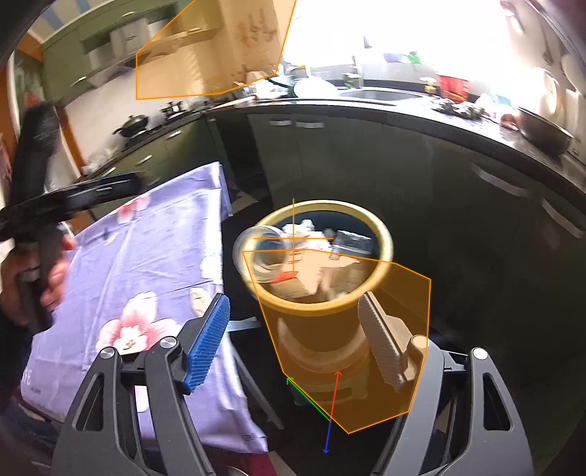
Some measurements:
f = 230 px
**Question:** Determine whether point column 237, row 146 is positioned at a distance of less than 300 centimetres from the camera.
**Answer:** yes

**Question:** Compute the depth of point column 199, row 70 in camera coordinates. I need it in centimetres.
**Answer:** about 172.9 centimetres

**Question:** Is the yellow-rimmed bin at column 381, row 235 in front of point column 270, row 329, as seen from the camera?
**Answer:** yes

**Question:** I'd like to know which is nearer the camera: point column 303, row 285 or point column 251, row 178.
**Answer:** point column 303, row 285

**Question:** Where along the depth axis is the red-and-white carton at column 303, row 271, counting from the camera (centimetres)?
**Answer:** about 31.3 centimetres

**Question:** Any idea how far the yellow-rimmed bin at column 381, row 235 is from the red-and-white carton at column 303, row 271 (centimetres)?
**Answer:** about 13.0 centimetres

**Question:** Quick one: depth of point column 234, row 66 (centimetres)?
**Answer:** about 160.2 centimetres

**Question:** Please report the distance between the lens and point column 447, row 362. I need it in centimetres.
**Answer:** about 6.2 centimetres

